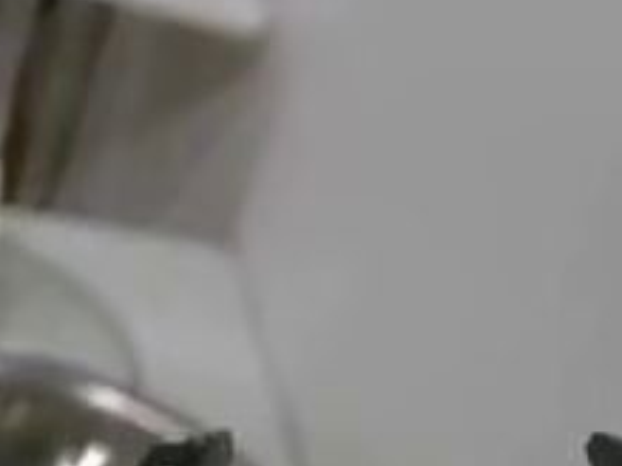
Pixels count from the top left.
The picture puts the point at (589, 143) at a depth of 469 mm.
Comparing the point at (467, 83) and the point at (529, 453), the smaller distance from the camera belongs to the point at (529, 453).
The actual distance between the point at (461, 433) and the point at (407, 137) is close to 217 mm.
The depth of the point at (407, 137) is 651 mm.
